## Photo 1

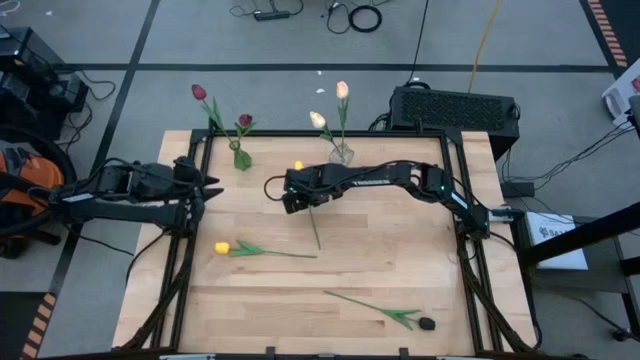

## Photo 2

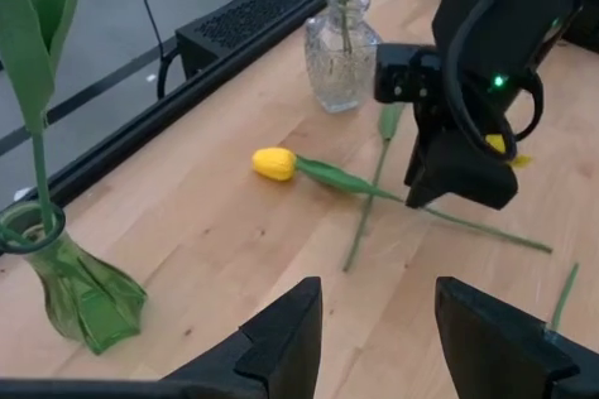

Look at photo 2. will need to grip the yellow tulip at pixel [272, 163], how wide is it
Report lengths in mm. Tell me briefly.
44 mm or so.
